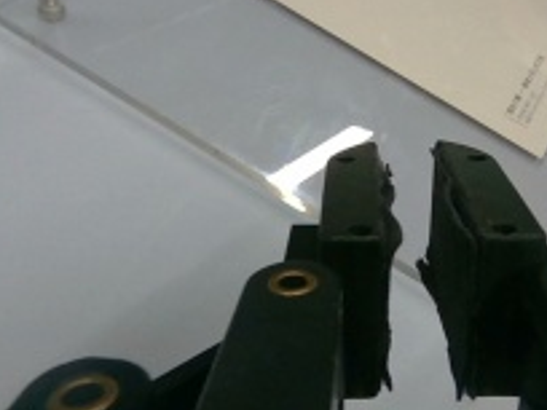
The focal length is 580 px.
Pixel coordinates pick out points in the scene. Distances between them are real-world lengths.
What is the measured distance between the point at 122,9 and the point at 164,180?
7.2 cm

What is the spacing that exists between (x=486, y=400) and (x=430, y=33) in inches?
5.63

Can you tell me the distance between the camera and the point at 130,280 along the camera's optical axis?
0.507 feet

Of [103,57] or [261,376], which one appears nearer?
[261,376]

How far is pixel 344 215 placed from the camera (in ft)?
0.287

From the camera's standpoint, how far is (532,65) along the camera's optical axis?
8.78 inches

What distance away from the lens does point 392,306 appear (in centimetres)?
15.8

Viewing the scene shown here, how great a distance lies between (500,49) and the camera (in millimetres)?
225

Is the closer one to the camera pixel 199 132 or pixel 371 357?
pixel 371 357

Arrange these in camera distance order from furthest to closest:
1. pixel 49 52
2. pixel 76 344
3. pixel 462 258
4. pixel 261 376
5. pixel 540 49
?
pixel 540 49
pixel 49 52
pixel 76 344
pixel 462 258
pixel 261 376

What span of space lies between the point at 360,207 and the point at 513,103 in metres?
0.148

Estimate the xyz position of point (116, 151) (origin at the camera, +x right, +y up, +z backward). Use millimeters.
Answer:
(-44, 15, -175)

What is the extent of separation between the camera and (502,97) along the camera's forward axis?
0.211 metres

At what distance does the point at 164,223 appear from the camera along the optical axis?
16.5 cm

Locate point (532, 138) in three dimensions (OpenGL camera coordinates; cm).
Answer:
(9.4, 2.5, -20.1)

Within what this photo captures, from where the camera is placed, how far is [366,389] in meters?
0.086

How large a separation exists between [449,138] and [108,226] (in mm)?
112

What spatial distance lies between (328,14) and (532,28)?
0.091 metres

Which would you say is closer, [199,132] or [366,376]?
[366,376]

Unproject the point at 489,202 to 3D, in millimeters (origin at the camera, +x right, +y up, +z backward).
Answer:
(33, 0, -86)

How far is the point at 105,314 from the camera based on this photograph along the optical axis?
0.489ft

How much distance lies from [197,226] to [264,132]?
0.131ft

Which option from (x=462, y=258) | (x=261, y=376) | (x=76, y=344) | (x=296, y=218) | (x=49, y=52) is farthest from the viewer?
(x=49, y=52)
